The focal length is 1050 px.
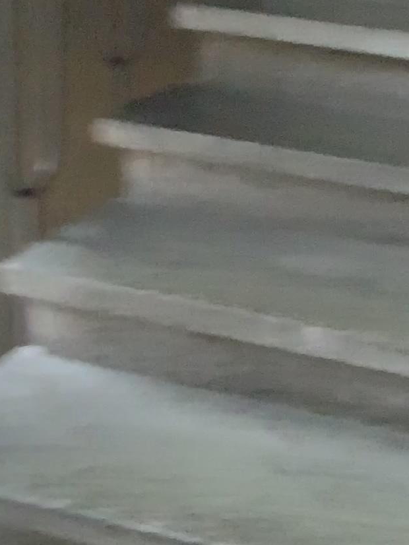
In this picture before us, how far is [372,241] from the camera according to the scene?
174cm

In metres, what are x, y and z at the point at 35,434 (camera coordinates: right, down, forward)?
(-0.23, 0.23, 1.50)

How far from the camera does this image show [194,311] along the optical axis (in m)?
1.53

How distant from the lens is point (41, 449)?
1.46 m

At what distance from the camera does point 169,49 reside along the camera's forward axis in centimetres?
273

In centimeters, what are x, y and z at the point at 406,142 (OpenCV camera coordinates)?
(36, -23, 182)

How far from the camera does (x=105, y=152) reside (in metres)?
2.47

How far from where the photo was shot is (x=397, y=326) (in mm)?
1497

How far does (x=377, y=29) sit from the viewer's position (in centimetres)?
198

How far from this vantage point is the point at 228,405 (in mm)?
1584

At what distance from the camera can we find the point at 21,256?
1.74 m
